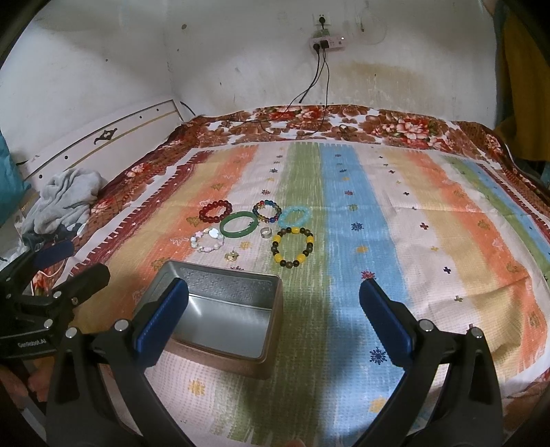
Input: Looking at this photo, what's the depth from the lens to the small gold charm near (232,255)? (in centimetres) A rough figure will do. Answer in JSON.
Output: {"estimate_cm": 33}
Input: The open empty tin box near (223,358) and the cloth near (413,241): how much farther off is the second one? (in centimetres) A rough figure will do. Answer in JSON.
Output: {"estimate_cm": 17}
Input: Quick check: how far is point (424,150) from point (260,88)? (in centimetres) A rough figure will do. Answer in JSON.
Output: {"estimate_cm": 92}
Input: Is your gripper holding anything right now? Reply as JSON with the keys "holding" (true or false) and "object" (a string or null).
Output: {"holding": false, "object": null}
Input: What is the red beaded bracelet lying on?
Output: a striped cloth
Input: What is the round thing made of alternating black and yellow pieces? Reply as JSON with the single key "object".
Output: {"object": "beaded bracelet"}
